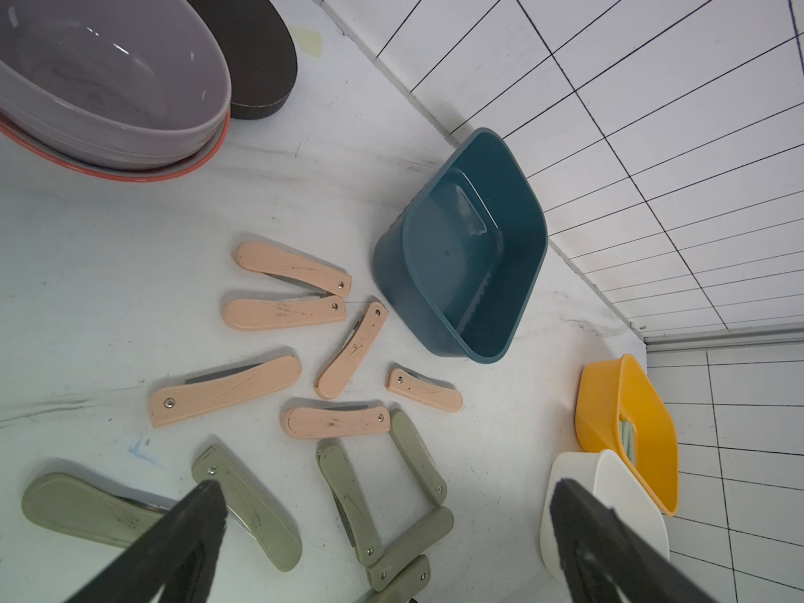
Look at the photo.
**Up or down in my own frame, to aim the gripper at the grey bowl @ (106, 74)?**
Up.

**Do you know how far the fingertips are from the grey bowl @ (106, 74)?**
10.3 inches.

